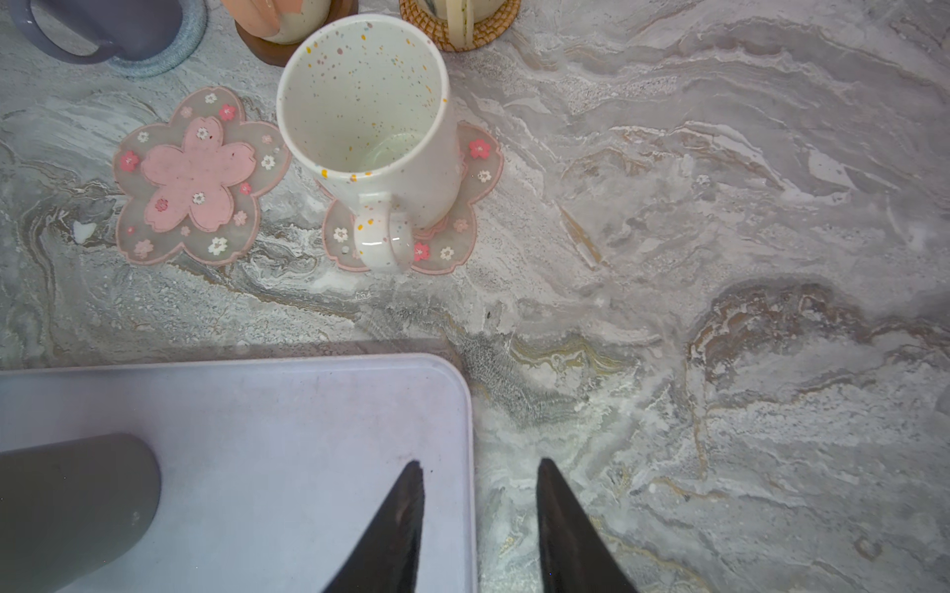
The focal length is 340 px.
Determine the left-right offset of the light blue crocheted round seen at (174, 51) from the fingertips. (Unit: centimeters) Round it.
27 centimeters left
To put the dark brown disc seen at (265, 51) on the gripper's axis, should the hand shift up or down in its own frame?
up
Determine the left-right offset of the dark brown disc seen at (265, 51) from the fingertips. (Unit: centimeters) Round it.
18 centimeters left
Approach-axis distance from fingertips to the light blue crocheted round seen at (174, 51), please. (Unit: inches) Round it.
12 inches
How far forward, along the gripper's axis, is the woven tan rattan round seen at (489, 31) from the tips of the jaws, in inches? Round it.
11 inches
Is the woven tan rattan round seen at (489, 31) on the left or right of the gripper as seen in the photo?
right
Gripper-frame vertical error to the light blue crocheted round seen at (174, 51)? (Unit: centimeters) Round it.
13 centimeters up
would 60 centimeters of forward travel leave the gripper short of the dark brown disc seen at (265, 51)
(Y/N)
N
